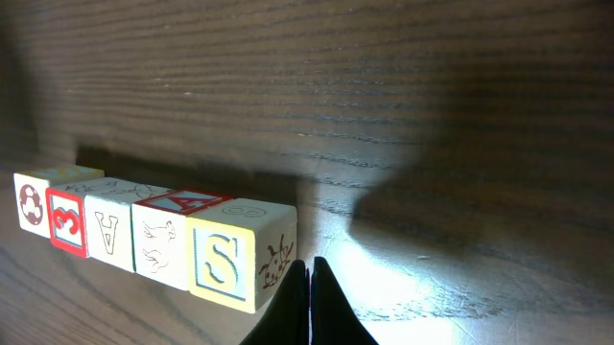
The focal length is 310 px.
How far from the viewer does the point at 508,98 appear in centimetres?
8.9

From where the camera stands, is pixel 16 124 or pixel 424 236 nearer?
pixel 424 236

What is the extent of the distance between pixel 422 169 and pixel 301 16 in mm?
68

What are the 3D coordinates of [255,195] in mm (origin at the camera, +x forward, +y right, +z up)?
(132, -20, -10)

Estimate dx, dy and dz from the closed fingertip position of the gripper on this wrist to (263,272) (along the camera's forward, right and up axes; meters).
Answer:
(0.009, -0.013, 0.001)

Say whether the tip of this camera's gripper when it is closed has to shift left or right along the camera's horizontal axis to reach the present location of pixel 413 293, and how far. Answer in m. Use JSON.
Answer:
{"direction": "right", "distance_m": 0.039}

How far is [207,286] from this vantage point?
0.107 meters

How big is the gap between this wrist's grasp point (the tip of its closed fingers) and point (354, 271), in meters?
0.030

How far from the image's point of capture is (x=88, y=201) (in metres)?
0.130

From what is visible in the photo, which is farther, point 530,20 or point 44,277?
point 44,277

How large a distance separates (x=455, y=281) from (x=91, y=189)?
0.156 meters

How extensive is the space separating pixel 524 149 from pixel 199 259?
0.108m

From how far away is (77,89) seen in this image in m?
0.172

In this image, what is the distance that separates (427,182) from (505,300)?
44 millimetres

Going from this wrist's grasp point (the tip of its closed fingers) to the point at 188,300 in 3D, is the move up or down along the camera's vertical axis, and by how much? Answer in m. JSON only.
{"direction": "down", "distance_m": 0.032}

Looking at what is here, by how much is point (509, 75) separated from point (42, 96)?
240 mm

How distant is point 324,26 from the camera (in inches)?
4.26

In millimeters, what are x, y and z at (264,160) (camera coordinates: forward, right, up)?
(127, -16, 4)

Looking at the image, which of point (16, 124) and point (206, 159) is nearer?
point (206, 159)

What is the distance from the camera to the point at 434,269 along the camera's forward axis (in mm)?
105

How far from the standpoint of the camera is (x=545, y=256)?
0.091 metres

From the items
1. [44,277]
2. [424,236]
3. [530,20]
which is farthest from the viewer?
[44,277]

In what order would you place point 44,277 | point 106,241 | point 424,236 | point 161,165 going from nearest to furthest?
point 424,236
point 106,241
point 161,165
point 44,277

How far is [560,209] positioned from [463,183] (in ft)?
0.085

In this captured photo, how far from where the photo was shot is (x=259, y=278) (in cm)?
10.1

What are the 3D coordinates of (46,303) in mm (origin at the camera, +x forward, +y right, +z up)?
(225, -188, -96)

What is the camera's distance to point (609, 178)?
0.082 meters
